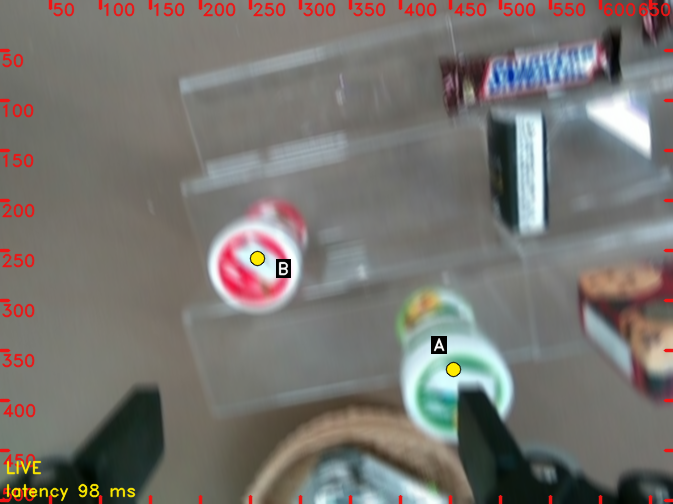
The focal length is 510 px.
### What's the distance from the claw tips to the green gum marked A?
12.2 centimetres

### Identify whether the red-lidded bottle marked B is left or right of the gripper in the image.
Left

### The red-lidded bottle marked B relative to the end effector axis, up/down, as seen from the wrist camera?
Up 0.9 centimetres

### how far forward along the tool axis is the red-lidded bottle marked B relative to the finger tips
15.5 centimetres

